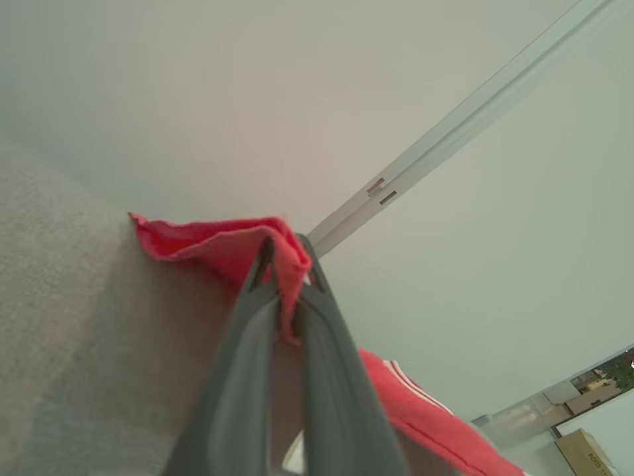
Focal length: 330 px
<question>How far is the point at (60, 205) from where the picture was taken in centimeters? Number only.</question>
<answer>19</answer>
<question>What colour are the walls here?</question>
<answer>Pale, off-white grey</answer>
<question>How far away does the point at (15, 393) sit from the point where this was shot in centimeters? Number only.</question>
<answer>11</answer>
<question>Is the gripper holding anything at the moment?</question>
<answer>Yes, it has a piece of red fabric pinched between its dark jaws.</answer>
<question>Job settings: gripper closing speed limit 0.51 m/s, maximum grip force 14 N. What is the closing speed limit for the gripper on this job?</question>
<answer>The gripper's closing speed limit is 0.51 m/s.</answer>
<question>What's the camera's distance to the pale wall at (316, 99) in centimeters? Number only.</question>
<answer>47</answer>
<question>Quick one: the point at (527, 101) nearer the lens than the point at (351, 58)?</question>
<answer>Nope</answer>
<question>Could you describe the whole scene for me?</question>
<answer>A dark two-fingered gripper reaches in from the bottom of a tilted view and pinches some red cloth above a grey surface. More red fabric with white stripes lies to the lower right. Plain pale panels with a light metal-looking strip between them fill most of the background, and a cardboard-coloured box shows at the far right.</answer>
